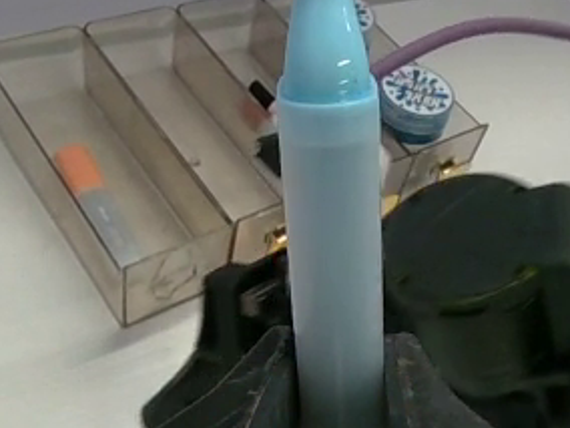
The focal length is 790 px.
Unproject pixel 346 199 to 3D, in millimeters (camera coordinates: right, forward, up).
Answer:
(9, 112, 2)

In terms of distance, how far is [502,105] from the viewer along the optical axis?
74.4cm

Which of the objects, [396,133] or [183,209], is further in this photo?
[396,133]

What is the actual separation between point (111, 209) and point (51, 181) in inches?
1.75

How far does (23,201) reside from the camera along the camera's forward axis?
22.57 inches

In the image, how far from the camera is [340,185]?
0.365 ft

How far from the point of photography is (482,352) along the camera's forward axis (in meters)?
0.238

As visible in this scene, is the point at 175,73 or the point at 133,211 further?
the point at 175,73

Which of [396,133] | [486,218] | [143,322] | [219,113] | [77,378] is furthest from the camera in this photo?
[219,113]

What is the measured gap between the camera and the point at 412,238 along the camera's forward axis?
25.0 cm

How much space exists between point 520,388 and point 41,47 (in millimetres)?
494

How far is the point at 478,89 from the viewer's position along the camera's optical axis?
0.754 meters

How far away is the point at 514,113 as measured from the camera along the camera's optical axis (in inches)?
29.03

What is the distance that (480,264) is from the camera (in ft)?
0.767

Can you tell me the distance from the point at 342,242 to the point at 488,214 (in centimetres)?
14.4

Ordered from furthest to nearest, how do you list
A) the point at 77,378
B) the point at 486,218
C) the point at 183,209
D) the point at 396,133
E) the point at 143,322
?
the point at 396,133 > the point at 183,209 > the point at 143,322 > the point at 77,378 > the point at 486,218

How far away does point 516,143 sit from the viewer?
2.324 feet

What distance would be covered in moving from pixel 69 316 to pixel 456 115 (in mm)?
333

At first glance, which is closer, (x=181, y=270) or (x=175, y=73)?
(x=181, y=270)

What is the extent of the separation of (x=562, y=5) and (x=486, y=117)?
0.851 ft

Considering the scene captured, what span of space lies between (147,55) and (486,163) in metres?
0.303

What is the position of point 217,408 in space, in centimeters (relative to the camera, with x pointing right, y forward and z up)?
(-0.9, 10.2, -2.5)

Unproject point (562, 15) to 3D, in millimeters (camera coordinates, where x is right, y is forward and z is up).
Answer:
(316, 875, 226)
